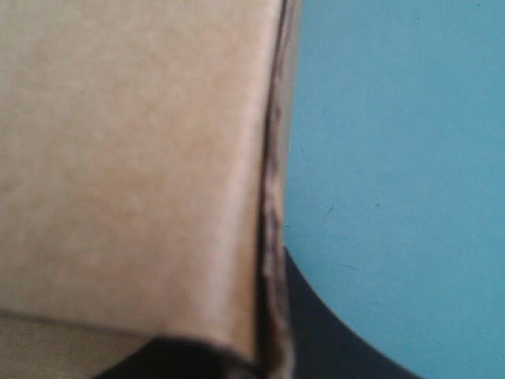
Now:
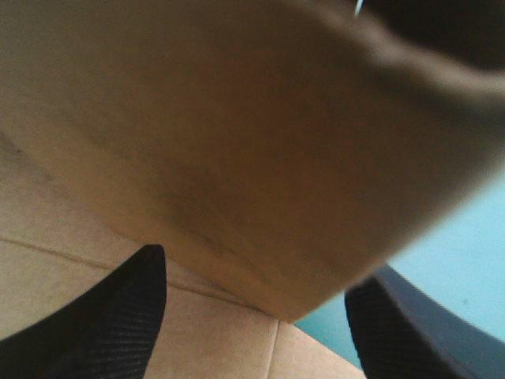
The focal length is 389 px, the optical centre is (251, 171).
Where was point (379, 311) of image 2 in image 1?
on the gripper
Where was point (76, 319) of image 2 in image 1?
on the gripper
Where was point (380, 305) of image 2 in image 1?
on the gripper
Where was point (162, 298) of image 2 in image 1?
on the gripper
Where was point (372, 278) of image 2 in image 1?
on the gripper
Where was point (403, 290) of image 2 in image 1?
on the gripper
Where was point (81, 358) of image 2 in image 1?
on the gripper
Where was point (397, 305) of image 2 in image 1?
on the gripper
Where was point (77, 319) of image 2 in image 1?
on the gripper
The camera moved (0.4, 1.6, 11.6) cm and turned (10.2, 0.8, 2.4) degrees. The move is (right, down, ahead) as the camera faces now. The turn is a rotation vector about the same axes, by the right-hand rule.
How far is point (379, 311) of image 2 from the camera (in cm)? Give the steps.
In image 1: it moves with the camera, so can't triangulate
Estimated depth ≈ 9.5 cm
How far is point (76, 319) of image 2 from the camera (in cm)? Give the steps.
In image 1: it moves with the camera, so can't triangulate
Estimated depth ≈ 7.8 cm
